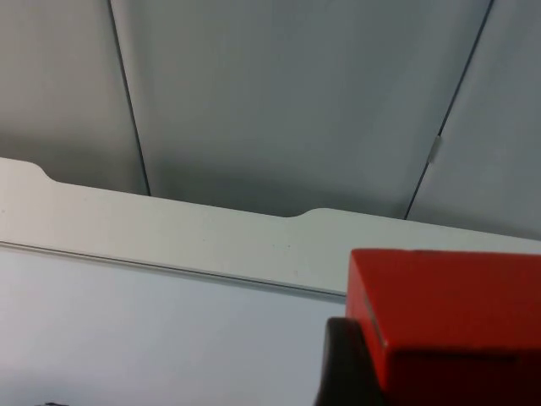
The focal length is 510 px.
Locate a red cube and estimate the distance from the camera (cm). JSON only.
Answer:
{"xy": [448, 314], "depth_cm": 9.5}

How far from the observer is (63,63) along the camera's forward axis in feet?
2.15

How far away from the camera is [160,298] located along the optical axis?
62.1 centimetres

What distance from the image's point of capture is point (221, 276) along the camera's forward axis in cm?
64.7

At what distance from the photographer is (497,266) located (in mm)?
117

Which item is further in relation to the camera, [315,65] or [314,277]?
[314,277]

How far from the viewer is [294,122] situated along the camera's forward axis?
26.02 inches

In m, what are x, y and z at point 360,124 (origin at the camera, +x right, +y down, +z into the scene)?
(0.114, -0.116, 0.644)

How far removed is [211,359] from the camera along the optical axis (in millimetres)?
574

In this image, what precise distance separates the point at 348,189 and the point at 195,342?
1.012 ft

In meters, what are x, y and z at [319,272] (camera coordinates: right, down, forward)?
(0.065, 0.071, 0.665)

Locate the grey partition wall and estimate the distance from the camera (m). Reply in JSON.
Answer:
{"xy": [287, 101], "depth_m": 0.638}

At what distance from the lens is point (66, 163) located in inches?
31.98

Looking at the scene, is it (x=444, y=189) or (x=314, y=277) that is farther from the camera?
(x=444, y=189)

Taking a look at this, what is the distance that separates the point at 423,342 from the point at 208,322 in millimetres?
535

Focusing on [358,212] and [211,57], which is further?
[358,212]

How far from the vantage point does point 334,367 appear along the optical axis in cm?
9.2

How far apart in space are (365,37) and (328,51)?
43 mm

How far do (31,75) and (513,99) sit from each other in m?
0.60
